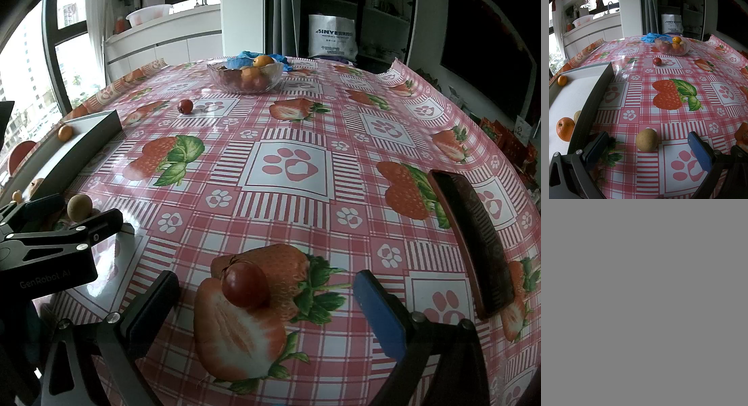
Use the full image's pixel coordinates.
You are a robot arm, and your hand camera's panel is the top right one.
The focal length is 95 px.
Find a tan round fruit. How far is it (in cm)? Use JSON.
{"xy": [647, 140], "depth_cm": 9.3}
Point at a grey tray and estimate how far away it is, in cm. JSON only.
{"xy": [596, 91], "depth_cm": 13.9}
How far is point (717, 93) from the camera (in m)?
0.161
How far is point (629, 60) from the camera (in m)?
0.263
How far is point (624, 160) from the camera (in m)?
0.098
